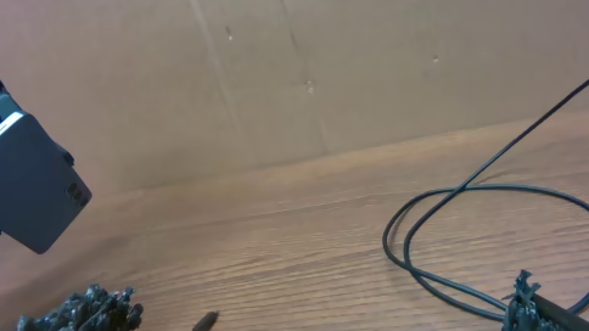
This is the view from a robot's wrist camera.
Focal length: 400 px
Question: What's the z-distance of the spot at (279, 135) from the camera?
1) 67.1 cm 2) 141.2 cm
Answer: 1

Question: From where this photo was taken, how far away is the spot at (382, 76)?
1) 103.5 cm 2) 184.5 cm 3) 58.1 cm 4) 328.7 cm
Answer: 3

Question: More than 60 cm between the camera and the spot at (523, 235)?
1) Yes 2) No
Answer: 2

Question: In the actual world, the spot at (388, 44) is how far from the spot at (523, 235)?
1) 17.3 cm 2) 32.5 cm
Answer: 2

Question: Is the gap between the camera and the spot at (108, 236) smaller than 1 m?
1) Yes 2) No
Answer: 1

